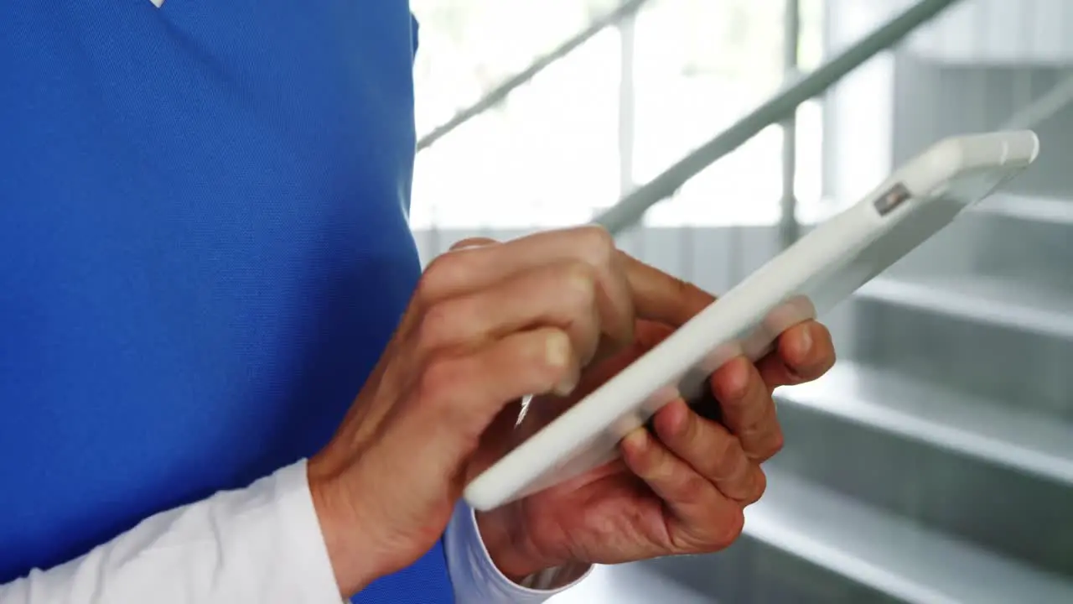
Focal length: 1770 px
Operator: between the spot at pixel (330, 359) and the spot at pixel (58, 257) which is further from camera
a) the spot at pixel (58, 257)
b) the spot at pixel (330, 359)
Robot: b
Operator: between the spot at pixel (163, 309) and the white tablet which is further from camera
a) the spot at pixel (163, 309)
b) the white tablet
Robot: a
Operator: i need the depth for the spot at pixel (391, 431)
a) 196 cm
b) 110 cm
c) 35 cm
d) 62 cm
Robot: d
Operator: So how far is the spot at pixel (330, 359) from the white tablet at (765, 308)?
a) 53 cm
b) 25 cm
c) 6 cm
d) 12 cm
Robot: b
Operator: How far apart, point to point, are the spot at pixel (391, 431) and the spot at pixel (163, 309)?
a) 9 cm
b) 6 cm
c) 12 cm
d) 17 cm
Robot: c
